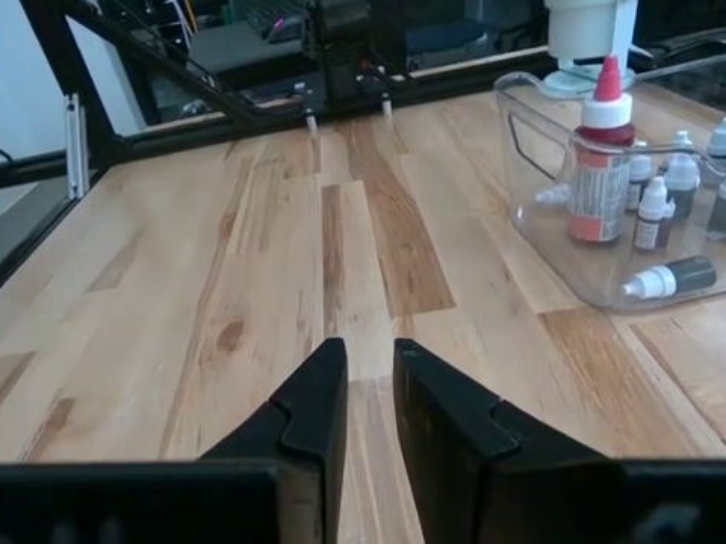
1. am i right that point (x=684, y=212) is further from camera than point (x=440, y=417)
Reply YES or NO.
YES.
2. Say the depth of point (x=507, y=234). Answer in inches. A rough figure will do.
~15 inches.
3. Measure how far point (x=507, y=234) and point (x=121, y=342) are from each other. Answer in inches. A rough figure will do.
~12 inches.
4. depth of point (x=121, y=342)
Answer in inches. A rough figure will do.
~14 inches.
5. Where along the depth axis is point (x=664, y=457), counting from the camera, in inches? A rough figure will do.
~9 inches.
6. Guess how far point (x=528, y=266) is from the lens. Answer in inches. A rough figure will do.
~14 inches.
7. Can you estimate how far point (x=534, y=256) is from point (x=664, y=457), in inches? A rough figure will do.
~7 inches.
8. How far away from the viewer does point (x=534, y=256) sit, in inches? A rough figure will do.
~14 inches.
